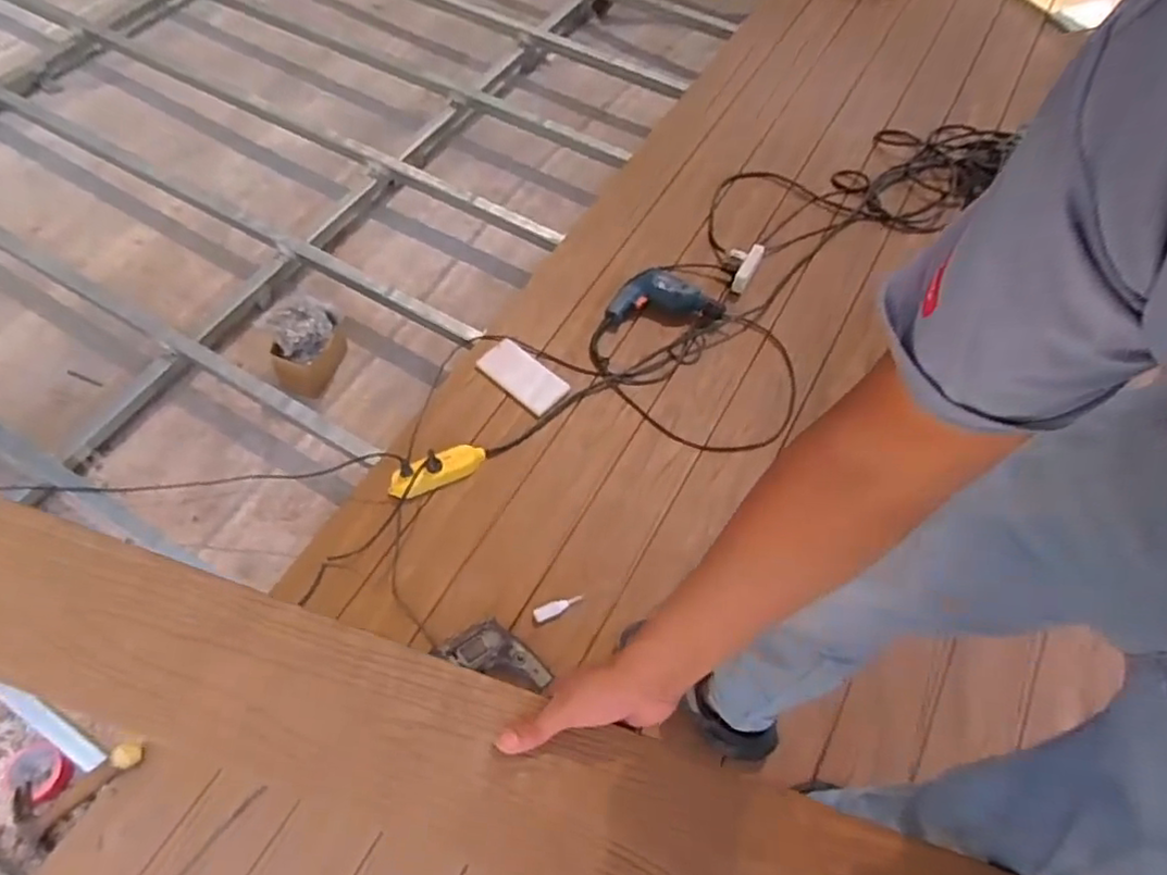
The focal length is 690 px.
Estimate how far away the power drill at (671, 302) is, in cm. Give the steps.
Edges: (603, 315), (725, 309)
Actual size: about 28.8 cm
Size in pixels = sqrt((725 - 603)^2 + (315 - 309)^2) = 122 px
Distance = focal length * actual size / size in pixels = 690 * 28.8 / 122 = 162.9 cm
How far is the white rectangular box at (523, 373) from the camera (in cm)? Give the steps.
Edges: (488, 349), (556, 403)
Actual size: about 19.5 cm
Size in pixels = sqrt((556 - 488)^2 + (403 - 349)^2) = 87 px
Distance = focal length * actual size / size in pixels = 690 * 19.5 / 87 = 154.7 cm
